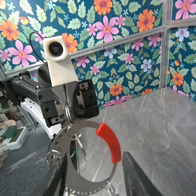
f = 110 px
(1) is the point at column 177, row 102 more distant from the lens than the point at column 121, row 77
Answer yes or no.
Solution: No.
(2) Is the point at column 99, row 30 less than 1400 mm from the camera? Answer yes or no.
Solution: Yes.
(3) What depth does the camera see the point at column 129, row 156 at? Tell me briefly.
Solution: Around 87 mm.
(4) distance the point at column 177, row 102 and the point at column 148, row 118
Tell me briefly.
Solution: 220 mm or so.
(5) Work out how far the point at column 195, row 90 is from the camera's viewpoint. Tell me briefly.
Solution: It's 670 mm away.
